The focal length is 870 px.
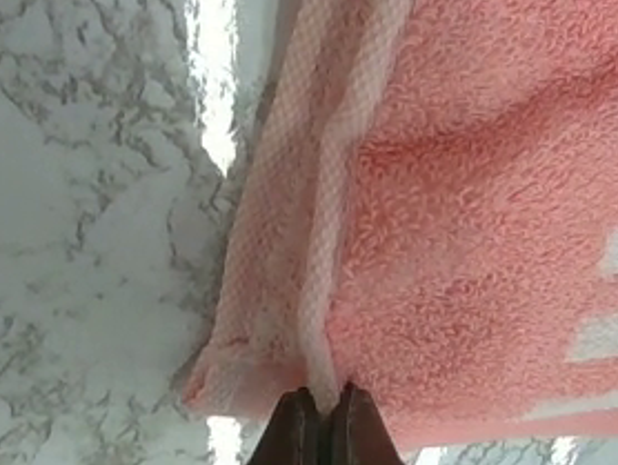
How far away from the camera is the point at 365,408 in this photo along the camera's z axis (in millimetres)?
133

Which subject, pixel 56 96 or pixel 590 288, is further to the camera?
pixel 590 288

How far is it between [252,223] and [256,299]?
0.55 inches

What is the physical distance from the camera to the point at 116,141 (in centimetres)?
12.3

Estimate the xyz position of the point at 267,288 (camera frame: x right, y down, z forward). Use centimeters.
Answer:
(-0.7, 0.9, 14.4)

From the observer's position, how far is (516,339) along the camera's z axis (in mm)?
169

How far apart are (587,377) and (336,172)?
0.274ft

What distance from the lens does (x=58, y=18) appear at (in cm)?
11.2

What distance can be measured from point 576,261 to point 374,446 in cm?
7.0

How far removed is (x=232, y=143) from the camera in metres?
0.13

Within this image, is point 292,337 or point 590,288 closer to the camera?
point 292,337

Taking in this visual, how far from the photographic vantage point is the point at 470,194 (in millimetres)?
146

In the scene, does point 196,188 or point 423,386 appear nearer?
point 196,188

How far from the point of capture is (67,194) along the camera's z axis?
124 mm

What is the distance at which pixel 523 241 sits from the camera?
0.512 feet

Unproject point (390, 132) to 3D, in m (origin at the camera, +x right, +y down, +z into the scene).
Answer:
(0.013, -0.015, 0.137)

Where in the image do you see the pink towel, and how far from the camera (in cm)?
(592, 101), 14.7 cm
